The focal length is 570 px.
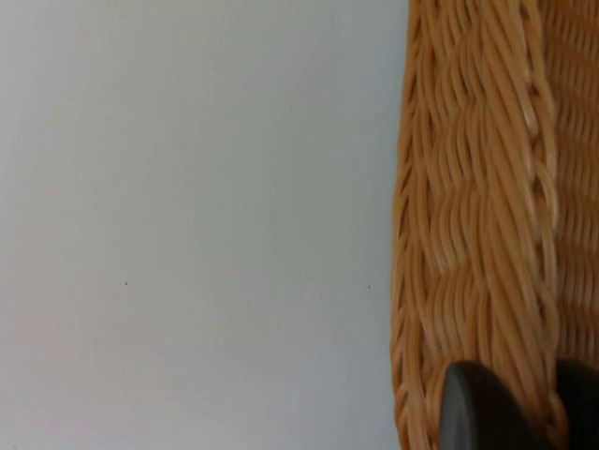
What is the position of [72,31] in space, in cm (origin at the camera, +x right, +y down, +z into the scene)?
(-9.9, -8.8, 24.9)

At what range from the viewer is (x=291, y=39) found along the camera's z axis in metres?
0.314

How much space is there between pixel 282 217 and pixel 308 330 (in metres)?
0.058

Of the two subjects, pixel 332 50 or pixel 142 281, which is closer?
pixel 142 281

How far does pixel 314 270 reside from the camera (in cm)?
29.3

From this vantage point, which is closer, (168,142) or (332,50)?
(168,142)

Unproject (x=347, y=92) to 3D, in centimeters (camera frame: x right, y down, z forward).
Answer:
(2.6, -8.2, 32.9)

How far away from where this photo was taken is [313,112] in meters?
0.313

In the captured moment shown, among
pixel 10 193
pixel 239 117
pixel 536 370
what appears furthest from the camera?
pixel 239 117

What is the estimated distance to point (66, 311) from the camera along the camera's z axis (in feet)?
0.749

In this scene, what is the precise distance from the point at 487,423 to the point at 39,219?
195 millimetres

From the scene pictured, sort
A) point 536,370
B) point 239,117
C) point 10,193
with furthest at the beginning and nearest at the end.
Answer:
point 239,117 > point 10,193 > point 536,370

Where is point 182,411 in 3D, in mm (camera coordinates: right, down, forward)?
(-51, 75, 245)

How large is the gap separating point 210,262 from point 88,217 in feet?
0.184

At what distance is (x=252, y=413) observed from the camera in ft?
0.860

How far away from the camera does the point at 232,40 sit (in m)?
0.293

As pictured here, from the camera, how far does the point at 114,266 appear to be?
0.241 metres

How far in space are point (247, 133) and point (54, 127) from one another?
8.9 cm

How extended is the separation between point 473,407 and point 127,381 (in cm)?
17.5

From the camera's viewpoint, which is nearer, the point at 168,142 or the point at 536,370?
the point at 536,370

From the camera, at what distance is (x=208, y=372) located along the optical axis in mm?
254

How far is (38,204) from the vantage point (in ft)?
0.753
